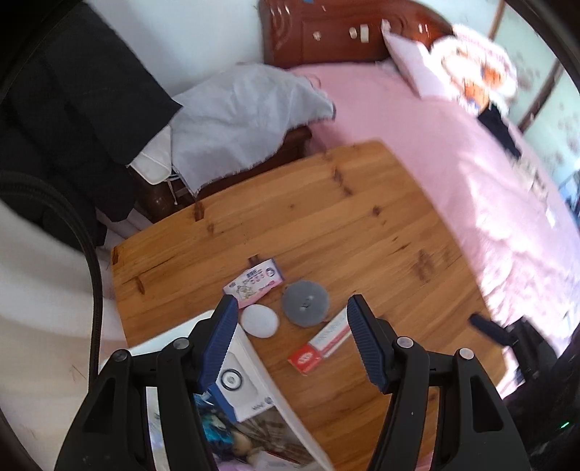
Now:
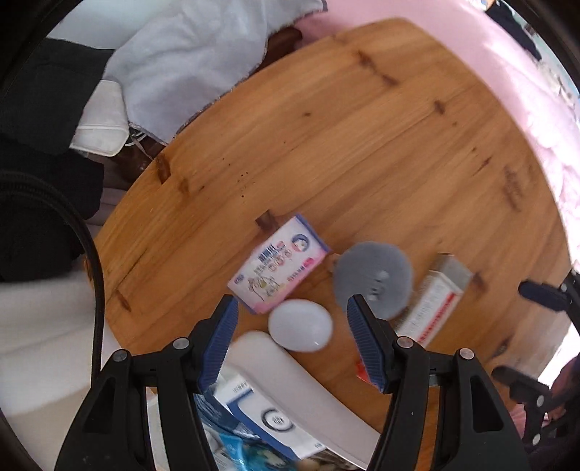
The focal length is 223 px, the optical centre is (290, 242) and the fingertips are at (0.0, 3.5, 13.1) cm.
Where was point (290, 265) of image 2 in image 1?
[262, 282]
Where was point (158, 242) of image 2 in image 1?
[184, 254]
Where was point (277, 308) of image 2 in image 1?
[249, 307]
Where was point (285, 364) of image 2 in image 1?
[244, 344]
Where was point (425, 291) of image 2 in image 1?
[335, 317]
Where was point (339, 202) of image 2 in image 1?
[297, 258]
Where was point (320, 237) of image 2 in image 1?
[282, 273]
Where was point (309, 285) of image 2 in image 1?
[270, 298]
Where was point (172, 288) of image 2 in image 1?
[183, 285]
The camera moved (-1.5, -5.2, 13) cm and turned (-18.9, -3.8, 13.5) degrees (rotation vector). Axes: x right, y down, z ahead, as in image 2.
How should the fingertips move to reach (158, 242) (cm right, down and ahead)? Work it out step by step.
Match in image 1: (184, 254)
Lens distortion: too large to triangulate
Depth by eye ≈ 20.1 cm
Right of the camera ≈ -13.5 cm
Down from the camera ≈ 0.0 cm
Offset = (right, down, depth) − fingertips = (-13.5, 0.0, 20.1) − (0.0, 3.5, 13.1) = (-13.5, -3.5, 7.0) cm
If I closed now, would that point be between the fingertips? no
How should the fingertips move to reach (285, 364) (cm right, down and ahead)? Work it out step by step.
Match in image 1: (244, 344)
Lens distortion: large, but it mostly cancels out here
Corrected for the turn = (244, 344) rotated by (18.9, 3.8, -13.5) degrees = (277, 270)
Disparity in y = 270 − 364 = -94 px
Pixels from centre = 270 − 242 = 28 px
Depth = (focal length × move down − pixels from centre × move ahead) ÷ disparity = (223 × (-5.2) − 28 × 13) ÷ (-94) = (-1159.6 − 364) ÷ (-94) = -1523.6 ÷ (-94) = 16.2 cm
Right of the camera ≈ -0.4 cm
Down from the camera ≈ 9.9 cm
Offset = (right, down, depth) − fingertips = (-0.4, 9.9, 16.2) − (0.0, 3.5, 13.1) = (-0.4, 6.4, 3.1) cm
If I closed now, would that point be between the fingertips? no
